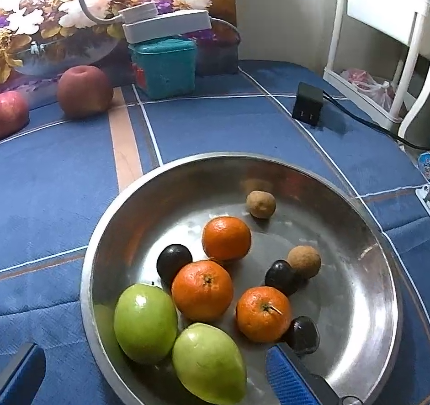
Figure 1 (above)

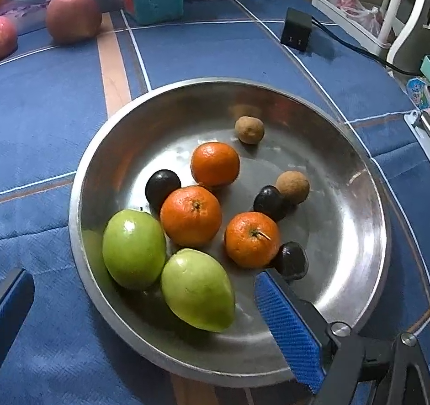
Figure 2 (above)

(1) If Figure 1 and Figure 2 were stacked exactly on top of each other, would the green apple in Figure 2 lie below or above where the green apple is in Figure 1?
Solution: Above
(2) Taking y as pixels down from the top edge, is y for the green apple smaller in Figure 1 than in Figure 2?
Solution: No
